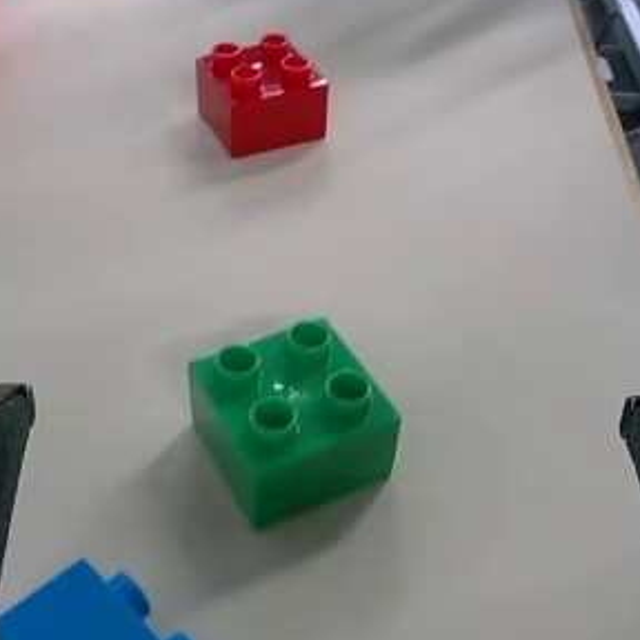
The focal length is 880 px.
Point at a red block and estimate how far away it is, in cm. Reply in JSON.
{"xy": [263, 94], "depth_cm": 25.2}
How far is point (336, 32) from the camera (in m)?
0.31
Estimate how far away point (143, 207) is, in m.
0.24
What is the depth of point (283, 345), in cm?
18.1
